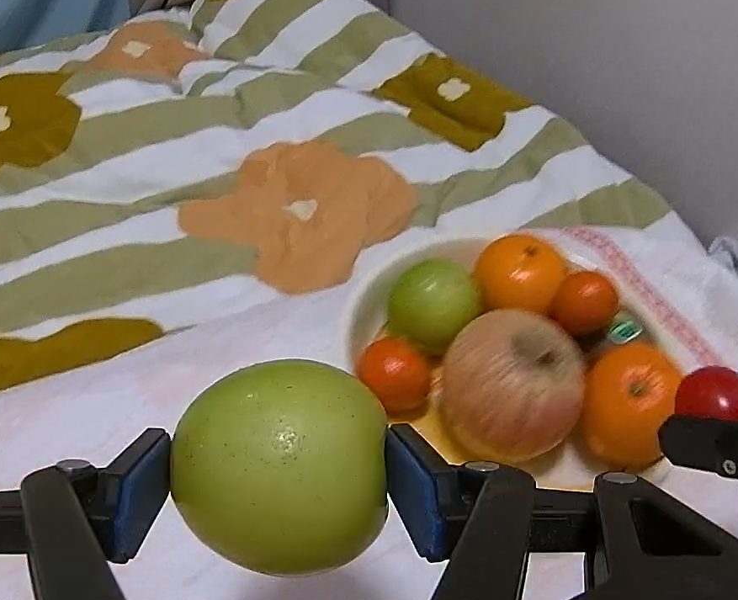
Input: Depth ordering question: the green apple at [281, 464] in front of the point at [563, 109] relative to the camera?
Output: yes
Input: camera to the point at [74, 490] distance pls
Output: 0.100 meters
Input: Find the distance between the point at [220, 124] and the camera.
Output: 0.813 meters
